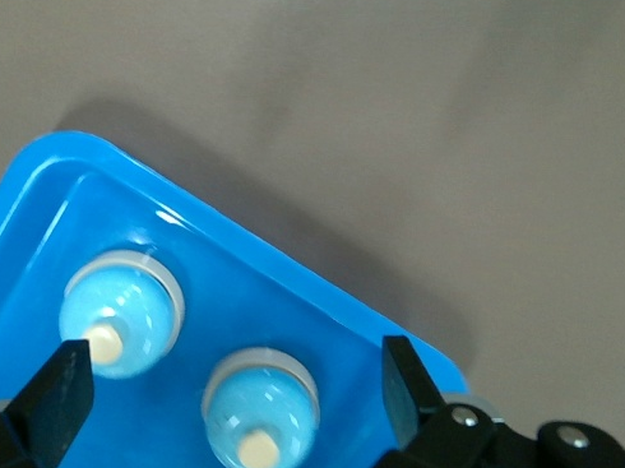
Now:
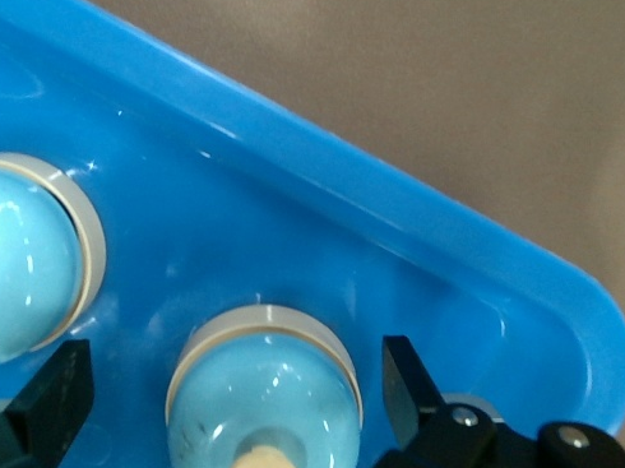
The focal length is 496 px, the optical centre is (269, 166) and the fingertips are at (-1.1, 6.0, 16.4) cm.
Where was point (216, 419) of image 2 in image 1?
[235, 414]
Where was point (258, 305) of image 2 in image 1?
[262, 346]
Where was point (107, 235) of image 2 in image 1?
[185, 296]
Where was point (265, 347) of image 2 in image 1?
[264, 375]
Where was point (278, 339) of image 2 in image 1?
[271, 371]
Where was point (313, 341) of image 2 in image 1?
[291, 373]
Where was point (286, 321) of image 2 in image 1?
[277, 361]
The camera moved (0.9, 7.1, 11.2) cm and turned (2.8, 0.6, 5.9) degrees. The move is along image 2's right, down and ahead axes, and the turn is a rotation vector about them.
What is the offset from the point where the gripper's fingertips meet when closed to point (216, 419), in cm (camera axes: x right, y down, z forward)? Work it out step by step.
In image 1: (235, 414)
Lens distortion: too large to triangulate
Depth ≈ 13.6 cm
Right of the camera = (x − centre x) × depth / focal length = (216 − 269) × 13.6 / 496 = -1.5 cm
Down from the camera = (y − centre y) × depth / focal length = (419 − 166) × 13.6 / 496 = 6.9 cm
From the fingertips = (right, down, depth) − fingertips = (-1.5, 6.9, 13.6) − (-1.1, 6.0, 16.4) = (-0.4, 0.9, -2.8) cm
Between the fingers? maybe
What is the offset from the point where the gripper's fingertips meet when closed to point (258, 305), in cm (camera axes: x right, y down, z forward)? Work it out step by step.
In image 1: (262, 346)
Lens distortion: small
Without the rotation = (262, 346) rotated by (-2.8, -0.6, -5.9) degrees = (277, 374)
Disparity in y = 374 − 305 = 69 px
Pixels from centre = 374 − 166 = 208 px
Depth = (focal length × move down − pixels from centre × move ahead) / disparity = (496 × 7.1 − 208 × 11.2) / 69 = (3521.6 − 2329.6) / 69 = 1192 / 69 = 17.3 cm
Right of the camera = (x − centre x) × depth / focal length = (258 − 269) × 17.3 / 496 = -0.4 cm
Down from the camera = (y − centre y) × depth / focal length = (305 − 166) × 17.3 / 496 = 4.8 cm
From the fingertips = (right, down, depth) − fingertips = (-0.4, 4.8, 17.3) − (-1.1, 6.0, 16.4) = (0.7, -1.2, 0.9) cm
Between the fingers? maybe
